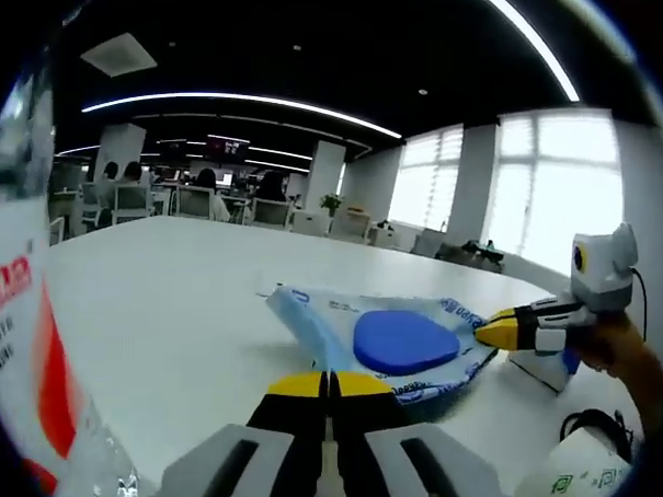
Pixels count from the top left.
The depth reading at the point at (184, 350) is 13.5 cm.
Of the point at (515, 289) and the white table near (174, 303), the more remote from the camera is the point at (515, 289).
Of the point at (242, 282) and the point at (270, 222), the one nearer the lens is the point at (242, 282).
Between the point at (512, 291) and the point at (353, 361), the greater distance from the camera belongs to the point at (512, 291).
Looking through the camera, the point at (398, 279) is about 49.0 cm away.
